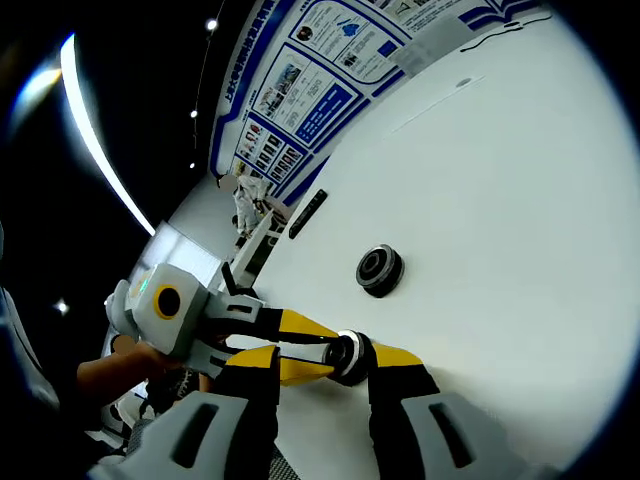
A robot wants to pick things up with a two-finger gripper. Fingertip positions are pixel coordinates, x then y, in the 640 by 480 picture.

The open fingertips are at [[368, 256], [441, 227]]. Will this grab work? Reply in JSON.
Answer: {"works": false, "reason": "slips"}

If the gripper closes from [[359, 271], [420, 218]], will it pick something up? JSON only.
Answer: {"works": false, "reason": "slips"}

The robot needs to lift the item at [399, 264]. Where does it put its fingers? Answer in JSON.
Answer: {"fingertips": [[360, 302], [404, 244]]}

